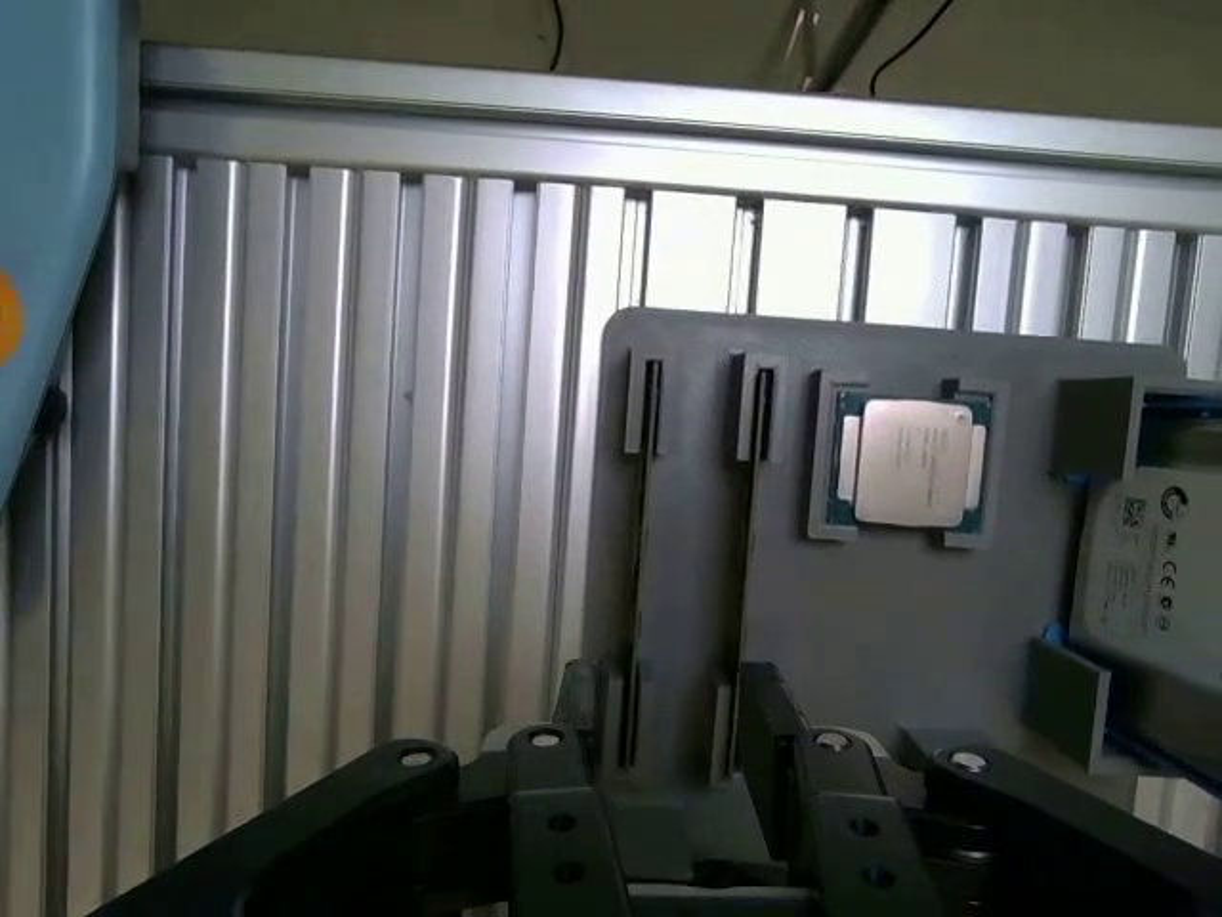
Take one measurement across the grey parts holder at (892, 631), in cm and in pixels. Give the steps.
Physical size ~ 17.2 cm
Edge pixels: (590, 541), (1066, 574)
Size in the image = sqrt((1066 - 590)**2 + (574 - 541)**2) = 477 px
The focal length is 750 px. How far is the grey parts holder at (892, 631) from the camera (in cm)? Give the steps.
Depth = focal length * physical size / size in the image = 750 * 17.2 / 477 = 27.0 cm
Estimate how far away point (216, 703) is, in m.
0.277
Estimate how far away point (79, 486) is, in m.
0.273
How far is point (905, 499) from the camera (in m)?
0.252
